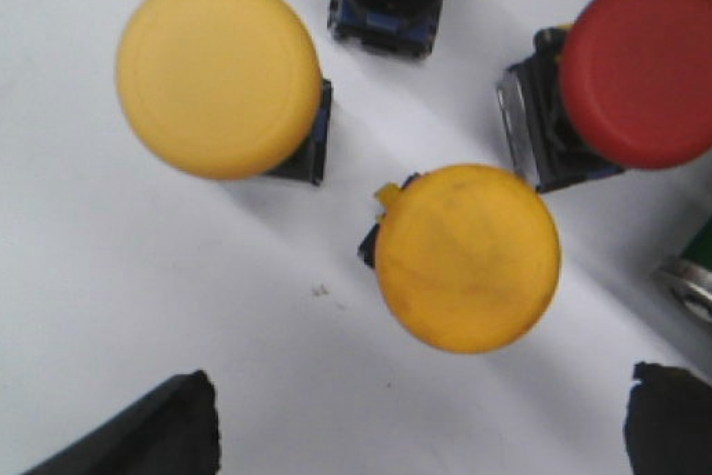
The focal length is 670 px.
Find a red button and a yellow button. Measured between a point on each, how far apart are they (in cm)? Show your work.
Red button: at (651, 72), depth ~ 13.8 cm
Yellow button: at (220, 79), depth ~ 12.9 cm
Difference across the image ~ 8.5 cm
Depth difference = 13.8 - 12.9 = 0.9 cm
Distance = sqrt(difference across the image**2 + depth difference**2) = sqrt(8.5**2 + 0.9**2) = 8.5 cm
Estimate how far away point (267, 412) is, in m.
0.206
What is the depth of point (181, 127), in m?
0.128
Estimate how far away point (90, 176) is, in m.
0.200
